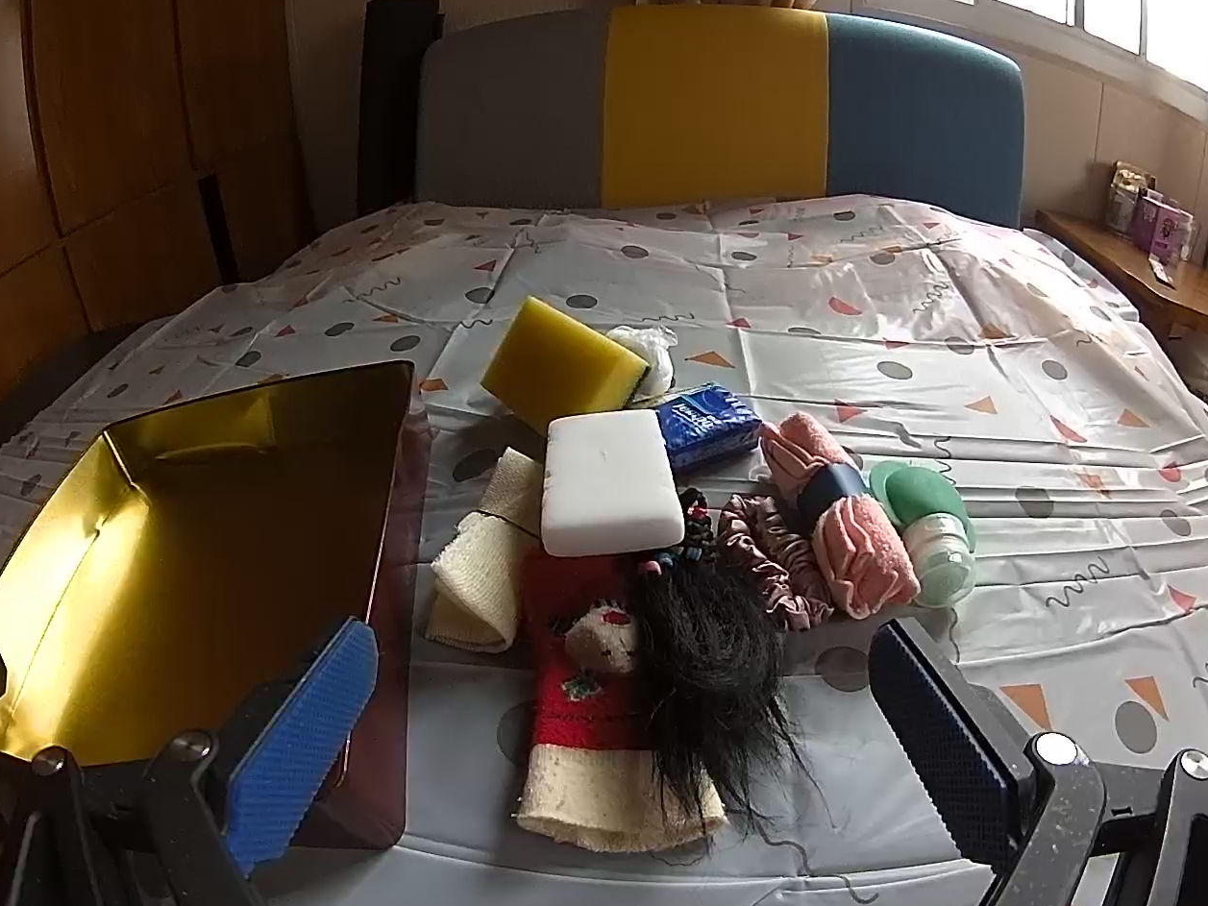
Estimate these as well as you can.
Hey, how wide's the white sponge at x=609, y=484?

5.7 cm

Where along the depth axis is the scrunchie, counting from the camera?

27.0 cm

Please determine how far apart the green bottle at x=934, y=526 and the black wig at x=708, y=665 are.

14.6 cm

Which of the empty gold tin and the black wig is at the greater distance from the camera?

the empty gold tin

the depth at the yellow sponge at x=564, y=355?

34.6 cm

I want the one farther from the camera, the blue tissue pack or the cream cloth.

the blue tissue pack

